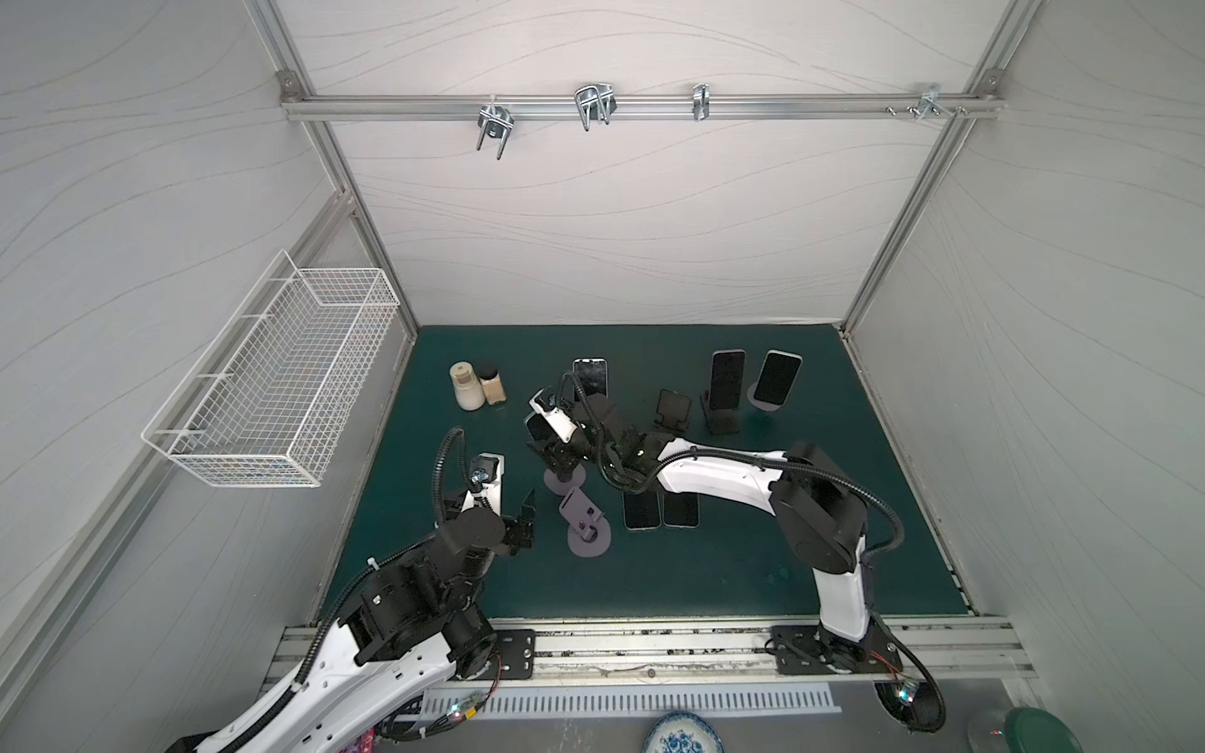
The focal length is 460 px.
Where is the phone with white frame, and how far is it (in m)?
(777, 376), 0.964 m
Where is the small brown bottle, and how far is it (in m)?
(491, 379), 1.015 m
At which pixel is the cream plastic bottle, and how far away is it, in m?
(470, 396), 1.053 m
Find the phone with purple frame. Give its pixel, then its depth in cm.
(723, 361), 97.4 cm
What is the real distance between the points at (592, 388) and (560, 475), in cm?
19.5
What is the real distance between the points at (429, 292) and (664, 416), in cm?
69.0
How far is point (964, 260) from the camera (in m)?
0.889
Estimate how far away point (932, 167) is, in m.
0.922
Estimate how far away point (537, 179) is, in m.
0.947
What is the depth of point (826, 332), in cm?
125.6
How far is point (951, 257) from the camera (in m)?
0.918
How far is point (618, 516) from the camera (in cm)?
90.2
